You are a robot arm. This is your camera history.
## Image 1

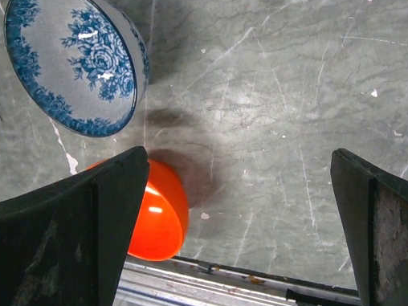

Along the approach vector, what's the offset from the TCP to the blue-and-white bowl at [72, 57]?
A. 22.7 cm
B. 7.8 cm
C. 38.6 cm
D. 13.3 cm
D.
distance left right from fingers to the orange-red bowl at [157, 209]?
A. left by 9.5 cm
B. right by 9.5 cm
A.
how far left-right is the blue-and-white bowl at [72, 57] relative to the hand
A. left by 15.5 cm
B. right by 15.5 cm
A.
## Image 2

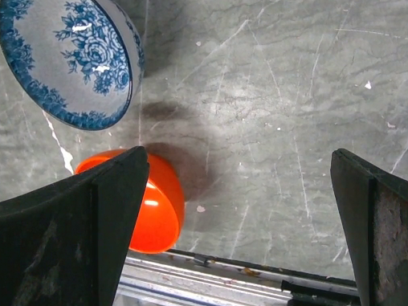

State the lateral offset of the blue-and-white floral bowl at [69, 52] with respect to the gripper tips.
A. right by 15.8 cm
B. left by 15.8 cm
B.
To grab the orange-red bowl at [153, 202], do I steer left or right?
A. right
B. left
B.
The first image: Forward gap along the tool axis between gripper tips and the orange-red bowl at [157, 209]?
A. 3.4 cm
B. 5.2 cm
B.
